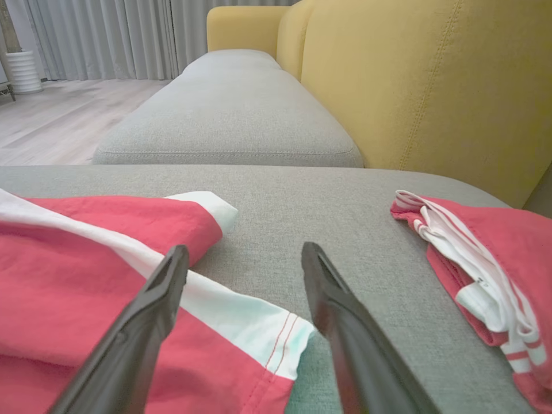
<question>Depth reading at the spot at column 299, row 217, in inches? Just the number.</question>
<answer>10.5</answer>
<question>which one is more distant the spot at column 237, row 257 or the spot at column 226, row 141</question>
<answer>spot at column 226, row 141</answer>
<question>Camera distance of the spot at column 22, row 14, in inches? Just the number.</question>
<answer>102.7</answer>
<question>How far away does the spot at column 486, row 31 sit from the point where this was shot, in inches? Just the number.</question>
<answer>17.0</answer>
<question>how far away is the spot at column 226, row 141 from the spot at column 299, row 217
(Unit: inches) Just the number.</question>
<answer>13.0</answer>
